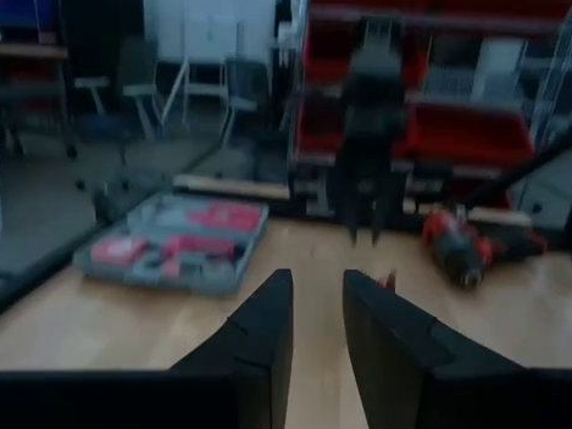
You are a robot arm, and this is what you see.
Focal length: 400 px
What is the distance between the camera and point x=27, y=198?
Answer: 281.2 cm
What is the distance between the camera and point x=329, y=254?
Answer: 58.5 cm
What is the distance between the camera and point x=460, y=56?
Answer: 219.6 cm
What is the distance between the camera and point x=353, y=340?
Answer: 9.2 cm
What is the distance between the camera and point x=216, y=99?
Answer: 512.7 cm
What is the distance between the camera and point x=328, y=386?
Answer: 34.1 cm
